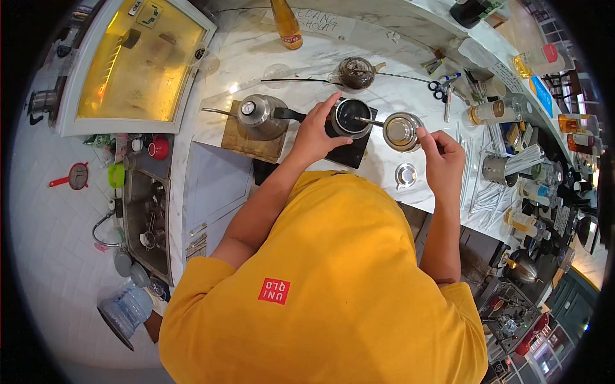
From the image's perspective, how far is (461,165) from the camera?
24.0 cm

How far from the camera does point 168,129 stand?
51.1 cm

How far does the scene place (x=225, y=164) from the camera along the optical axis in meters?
0.96

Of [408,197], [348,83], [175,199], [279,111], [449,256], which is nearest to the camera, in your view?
[449,256]

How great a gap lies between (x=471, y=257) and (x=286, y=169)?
971 millimetres

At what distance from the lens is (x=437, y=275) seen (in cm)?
29.8

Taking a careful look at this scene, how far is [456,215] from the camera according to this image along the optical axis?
0.27m

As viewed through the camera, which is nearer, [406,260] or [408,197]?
[406,260]

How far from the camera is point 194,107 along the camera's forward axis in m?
0.56

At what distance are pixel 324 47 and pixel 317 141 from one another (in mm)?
370

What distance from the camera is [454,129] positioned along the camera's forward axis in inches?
19.40

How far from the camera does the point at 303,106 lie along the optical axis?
0.53m

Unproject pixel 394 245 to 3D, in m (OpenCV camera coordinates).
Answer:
(0.123, 0.068, 0.268)

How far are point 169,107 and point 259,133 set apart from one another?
34.7cm

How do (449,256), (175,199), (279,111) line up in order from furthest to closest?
(175,199) → (279,111) → (449,256)

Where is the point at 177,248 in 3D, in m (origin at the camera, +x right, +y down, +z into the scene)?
(-0.583, 0.213, 0.695)

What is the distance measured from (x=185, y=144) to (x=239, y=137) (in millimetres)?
236

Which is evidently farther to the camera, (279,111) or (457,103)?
(457,103)

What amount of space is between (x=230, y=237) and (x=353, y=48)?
2.068 feet

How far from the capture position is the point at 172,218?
66.7 cm

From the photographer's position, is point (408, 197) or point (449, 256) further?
point (408, 197)

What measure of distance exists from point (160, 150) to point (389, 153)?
0.80 m

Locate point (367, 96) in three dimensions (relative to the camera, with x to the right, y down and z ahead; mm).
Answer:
(161, -298, 501)
